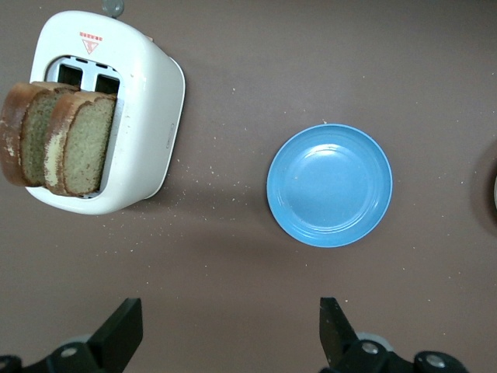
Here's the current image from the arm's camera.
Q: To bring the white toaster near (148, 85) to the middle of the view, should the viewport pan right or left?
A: left
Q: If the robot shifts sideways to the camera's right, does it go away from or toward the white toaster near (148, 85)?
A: away from
